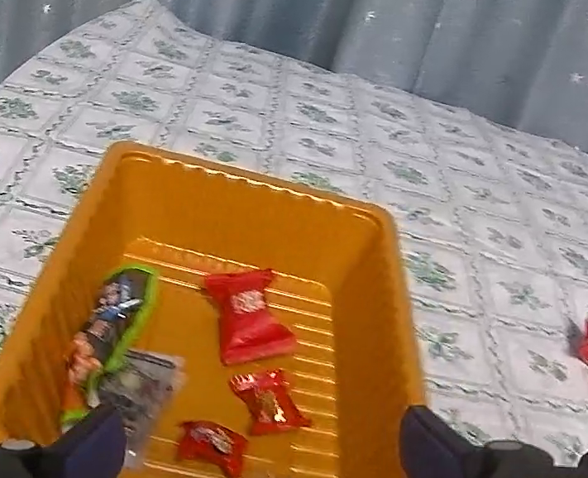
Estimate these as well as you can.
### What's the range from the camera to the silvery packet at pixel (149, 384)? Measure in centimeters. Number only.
33

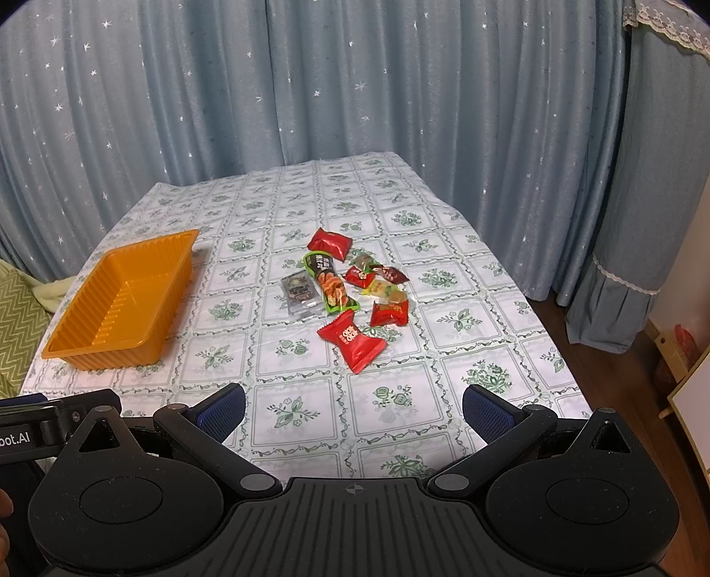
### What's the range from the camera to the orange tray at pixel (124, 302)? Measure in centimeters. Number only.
49

